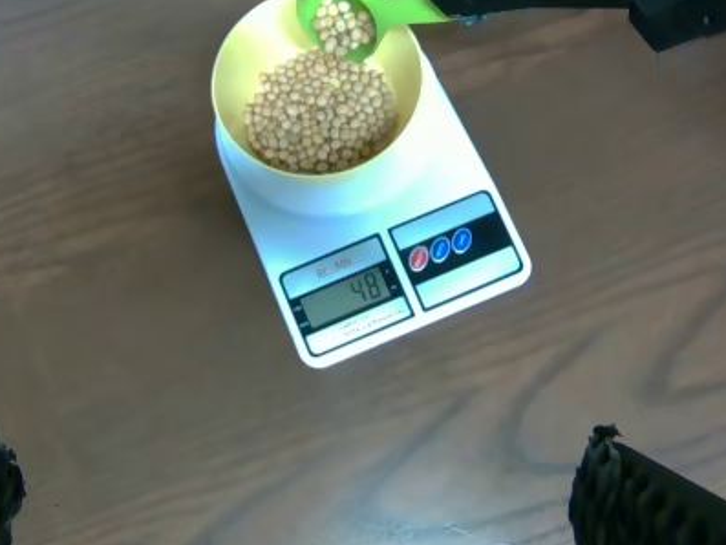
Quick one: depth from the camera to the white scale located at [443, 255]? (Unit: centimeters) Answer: ~36.9 cm
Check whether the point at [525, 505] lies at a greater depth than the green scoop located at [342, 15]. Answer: yes
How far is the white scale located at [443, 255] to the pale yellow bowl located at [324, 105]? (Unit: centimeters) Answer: ~11.7 cm
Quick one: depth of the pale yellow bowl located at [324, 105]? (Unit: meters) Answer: ~0.362 m
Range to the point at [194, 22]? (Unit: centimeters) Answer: ~43.1 cm
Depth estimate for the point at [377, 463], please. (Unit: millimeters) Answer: ~356 mm
